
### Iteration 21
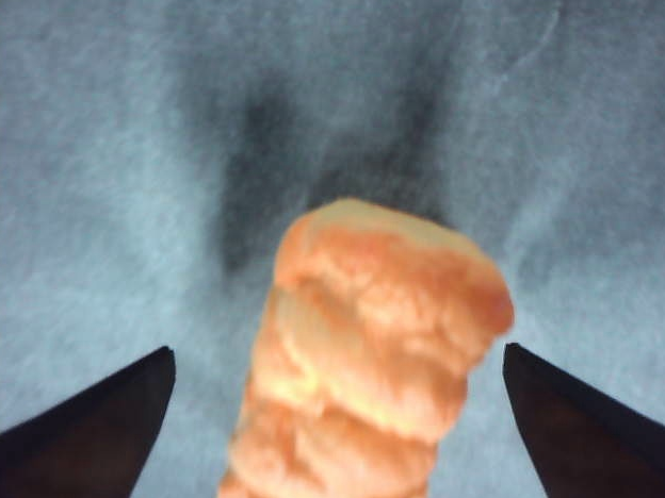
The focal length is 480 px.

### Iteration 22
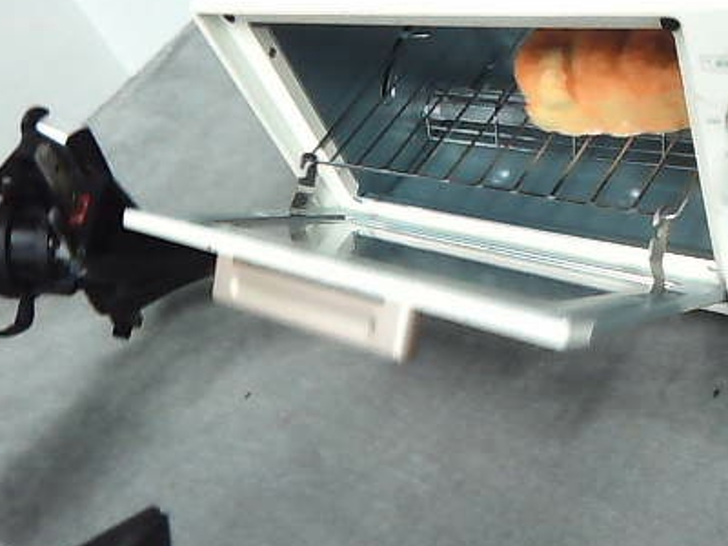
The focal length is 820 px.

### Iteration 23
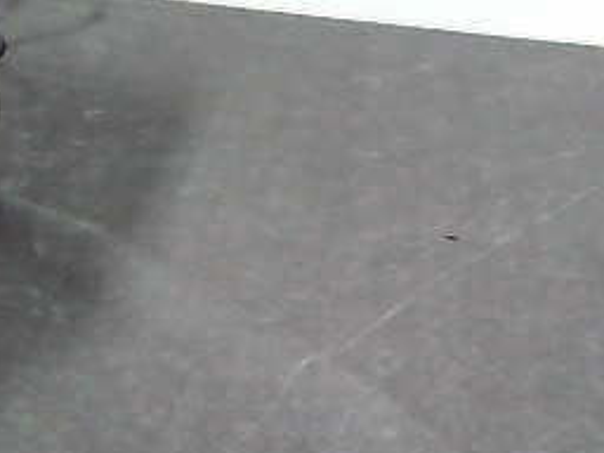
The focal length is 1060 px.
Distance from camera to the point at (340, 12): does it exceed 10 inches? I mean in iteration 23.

yes

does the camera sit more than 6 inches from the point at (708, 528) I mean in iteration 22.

yes

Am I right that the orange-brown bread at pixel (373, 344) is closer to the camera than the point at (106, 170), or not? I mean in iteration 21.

yes

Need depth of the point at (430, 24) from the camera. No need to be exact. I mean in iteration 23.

28 inches

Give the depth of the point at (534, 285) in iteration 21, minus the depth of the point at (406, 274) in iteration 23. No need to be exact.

-11 inches

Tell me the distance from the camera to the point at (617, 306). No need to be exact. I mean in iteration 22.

15 inches

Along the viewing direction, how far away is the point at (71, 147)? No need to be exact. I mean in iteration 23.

19 inches

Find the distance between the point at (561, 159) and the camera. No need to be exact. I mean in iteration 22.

22 inches

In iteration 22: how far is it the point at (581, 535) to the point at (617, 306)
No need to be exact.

4 inches

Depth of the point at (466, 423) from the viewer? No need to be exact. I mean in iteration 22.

18 inches

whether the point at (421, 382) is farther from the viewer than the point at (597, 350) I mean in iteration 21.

no

